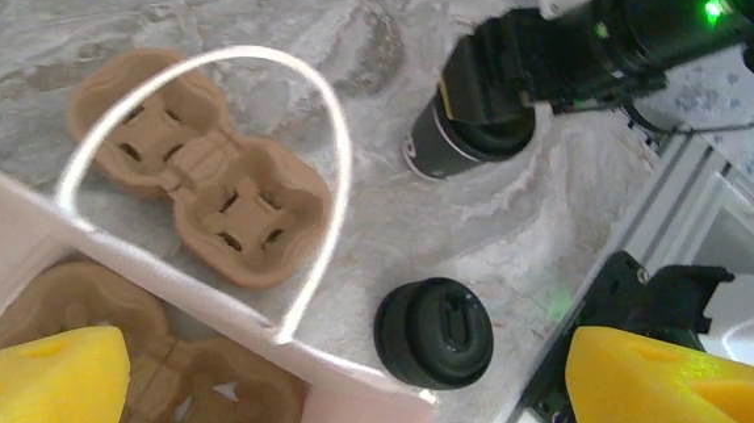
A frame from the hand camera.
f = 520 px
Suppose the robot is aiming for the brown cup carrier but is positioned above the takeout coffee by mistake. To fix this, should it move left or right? Left.
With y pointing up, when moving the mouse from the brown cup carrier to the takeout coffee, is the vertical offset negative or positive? Positive.
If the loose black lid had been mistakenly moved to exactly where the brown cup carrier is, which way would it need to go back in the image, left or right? Right.
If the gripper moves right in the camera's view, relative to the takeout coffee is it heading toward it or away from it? Toward it.
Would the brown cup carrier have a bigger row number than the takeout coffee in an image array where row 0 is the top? Yes.
